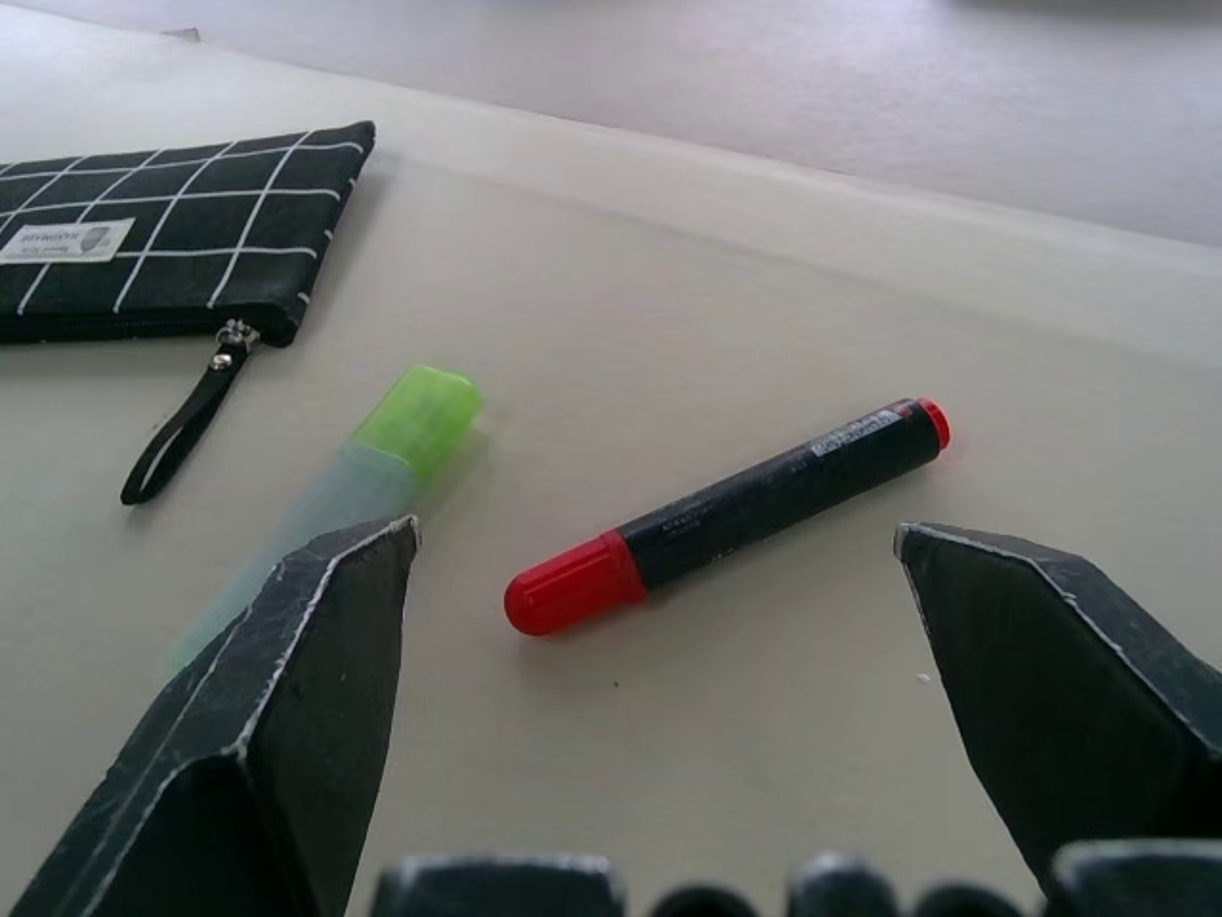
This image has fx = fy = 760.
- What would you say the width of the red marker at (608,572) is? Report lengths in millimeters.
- 16 mm
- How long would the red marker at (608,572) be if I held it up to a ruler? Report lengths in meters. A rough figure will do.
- 0.12 m
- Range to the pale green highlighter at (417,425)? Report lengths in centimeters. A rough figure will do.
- 22 cm
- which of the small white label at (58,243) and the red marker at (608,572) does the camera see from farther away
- The small white label
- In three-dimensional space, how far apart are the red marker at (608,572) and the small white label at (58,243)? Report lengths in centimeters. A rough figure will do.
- 27 cm
